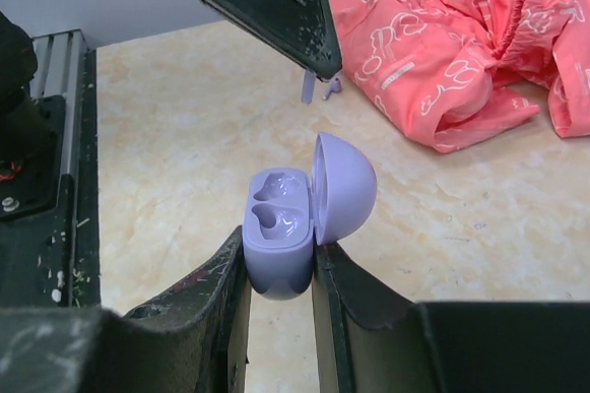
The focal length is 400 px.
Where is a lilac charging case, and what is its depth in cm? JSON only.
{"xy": [290, 213], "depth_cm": 12.1}
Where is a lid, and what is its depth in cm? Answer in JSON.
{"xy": [344, 183], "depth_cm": 10.9}
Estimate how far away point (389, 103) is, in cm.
41.7
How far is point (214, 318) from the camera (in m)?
0.075
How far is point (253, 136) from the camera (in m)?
0.435
